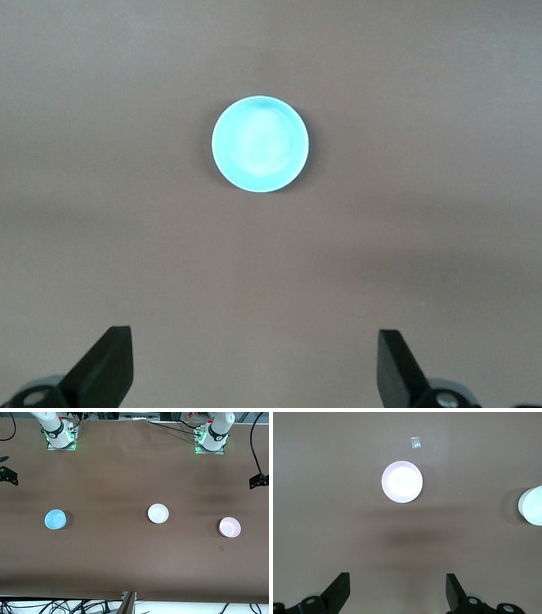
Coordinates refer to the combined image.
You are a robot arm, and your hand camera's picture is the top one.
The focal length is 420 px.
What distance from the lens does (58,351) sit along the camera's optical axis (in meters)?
0.653

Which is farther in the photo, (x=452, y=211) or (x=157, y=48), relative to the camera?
(x=452, y=211)

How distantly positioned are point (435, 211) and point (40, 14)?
57.9cm

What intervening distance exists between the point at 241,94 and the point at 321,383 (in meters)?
0.448

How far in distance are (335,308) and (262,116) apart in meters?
0.296

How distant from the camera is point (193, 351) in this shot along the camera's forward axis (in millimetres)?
645

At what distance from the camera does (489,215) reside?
0.572 m

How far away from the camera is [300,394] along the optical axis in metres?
0.658

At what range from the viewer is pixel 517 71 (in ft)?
1.709

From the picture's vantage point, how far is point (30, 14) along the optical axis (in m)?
0.528

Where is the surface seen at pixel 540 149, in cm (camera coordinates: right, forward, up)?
(36.4, 54.5, 7.4)

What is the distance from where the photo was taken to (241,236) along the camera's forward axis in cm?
59.5

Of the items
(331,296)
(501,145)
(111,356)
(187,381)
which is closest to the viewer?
(111,356)

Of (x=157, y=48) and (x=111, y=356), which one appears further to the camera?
(x=157, y=48)

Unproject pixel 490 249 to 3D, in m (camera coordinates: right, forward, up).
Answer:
(0.312, 0.584, -0.064)

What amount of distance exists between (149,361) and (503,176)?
0.581 metres

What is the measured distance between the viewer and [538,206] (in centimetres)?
56.6
